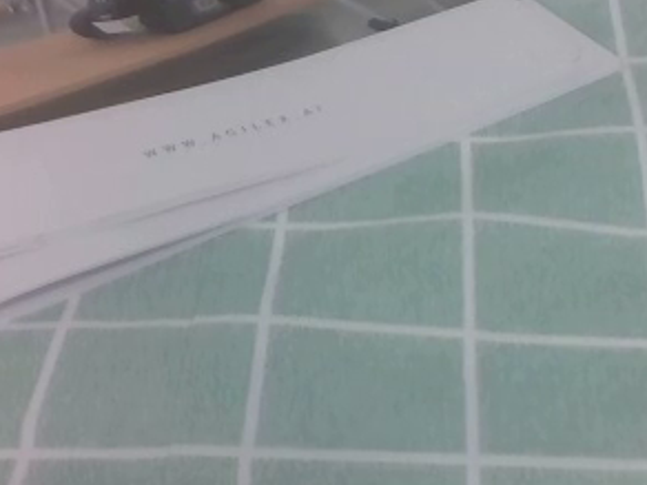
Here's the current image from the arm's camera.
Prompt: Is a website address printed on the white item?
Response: Yes, it is.

Prompt: What distance is the spot at column 125, row 78 from the camera at (millimeters)? Answer in JSON.
Response: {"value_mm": 382}

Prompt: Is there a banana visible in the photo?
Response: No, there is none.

Prompt: depth of the spot at column 213, row 156
Report lengths in millimeters. Answer in JSON.
Response: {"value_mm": 353}

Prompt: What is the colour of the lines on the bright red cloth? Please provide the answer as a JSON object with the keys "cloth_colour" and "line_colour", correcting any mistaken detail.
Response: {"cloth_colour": "green, not bright red", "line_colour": "white"}

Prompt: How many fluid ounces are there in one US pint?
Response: 16 US fluid ounces.

Prompt: How far does the camera sit from the spot at column 559, row 415 (millimeters)? Answer in JSON.
Response: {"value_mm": 286}

Prompt: Less than 200mm between the lens and the brochure near column 96, row 3? Answer in JSON.
Response: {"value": false}

